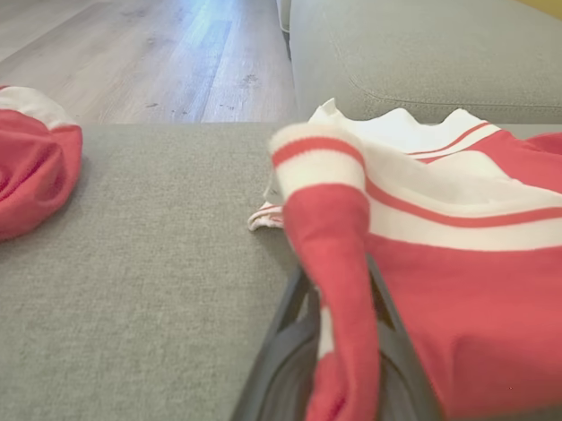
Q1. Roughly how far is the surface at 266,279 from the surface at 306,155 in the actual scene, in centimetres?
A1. 11.2 centimetres

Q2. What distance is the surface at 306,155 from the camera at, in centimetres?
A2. 8.9 centimetres

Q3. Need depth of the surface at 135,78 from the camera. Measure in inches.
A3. 59.1 inches

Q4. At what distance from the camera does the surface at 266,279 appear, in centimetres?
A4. 19.2 centimetres

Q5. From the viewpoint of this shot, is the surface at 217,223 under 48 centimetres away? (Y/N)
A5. Y

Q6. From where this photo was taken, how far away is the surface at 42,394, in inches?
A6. 6.0 inches

